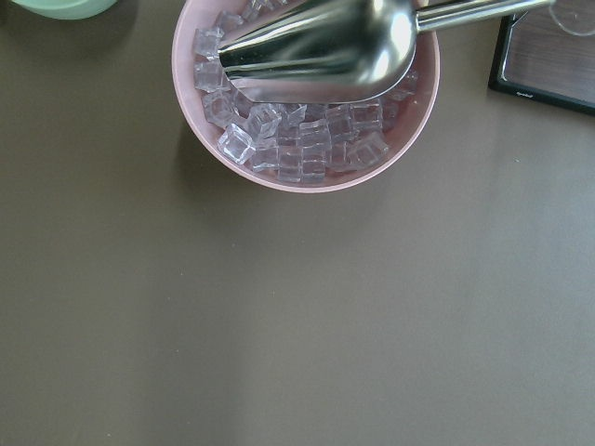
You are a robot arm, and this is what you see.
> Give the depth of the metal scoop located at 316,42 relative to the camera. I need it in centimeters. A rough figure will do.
About 31cm from the camera.
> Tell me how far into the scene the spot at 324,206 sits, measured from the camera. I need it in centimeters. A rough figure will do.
Estimated at 40cm.
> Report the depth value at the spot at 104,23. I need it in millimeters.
409mm from the camera.
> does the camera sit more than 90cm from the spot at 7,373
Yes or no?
no
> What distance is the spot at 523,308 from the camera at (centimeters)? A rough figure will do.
About 40cm from the camera.
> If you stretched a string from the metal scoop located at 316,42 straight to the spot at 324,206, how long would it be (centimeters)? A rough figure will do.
They're about 15cm apart.
